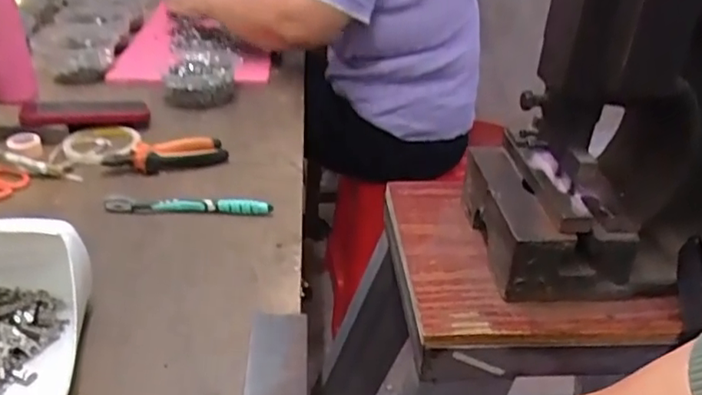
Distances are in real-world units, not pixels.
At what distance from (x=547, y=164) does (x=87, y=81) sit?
75.0 cm

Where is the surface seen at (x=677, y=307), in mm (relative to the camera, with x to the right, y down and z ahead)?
(341, 115, 634)

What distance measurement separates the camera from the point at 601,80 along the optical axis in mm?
572

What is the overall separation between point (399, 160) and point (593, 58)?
0.731 m

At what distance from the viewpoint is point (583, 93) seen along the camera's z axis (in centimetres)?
59.3

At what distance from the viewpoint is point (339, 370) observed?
0.994m

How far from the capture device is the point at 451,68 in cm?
119.4

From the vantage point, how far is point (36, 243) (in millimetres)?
543

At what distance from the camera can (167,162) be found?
76.9 cm

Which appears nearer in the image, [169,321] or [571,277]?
[169,321]

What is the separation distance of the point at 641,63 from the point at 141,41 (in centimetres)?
92.4

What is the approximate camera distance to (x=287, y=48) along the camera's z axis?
1.168m

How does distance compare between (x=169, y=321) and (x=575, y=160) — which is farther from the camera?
(x=575, y=160)

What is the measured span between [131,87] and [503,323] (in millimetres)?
724

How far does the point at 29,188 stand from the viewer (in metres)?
0.719

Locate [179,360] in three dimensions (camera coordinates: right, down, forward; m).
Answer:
(-0.142, 0.135, 0.502)

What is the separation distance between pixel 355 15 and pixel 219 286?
69.8 centimetres

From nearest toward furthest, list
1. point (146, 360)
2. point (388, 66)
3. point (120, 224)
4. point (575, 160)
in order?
point (146, 360) < point (575, 160) < point (120, 224) < point (388, 66)

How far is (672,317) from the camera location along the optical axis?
620 millimetres

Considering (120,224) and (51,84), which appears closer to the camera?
(120,224)

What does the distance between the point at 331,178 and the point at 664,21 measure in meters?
1.393

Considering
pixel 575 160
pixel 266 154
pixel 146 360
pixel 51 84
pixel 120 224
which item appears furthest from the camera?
pixel 51 84

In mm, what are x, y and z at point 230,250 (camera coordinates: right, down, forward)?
(-126, 56, 632)
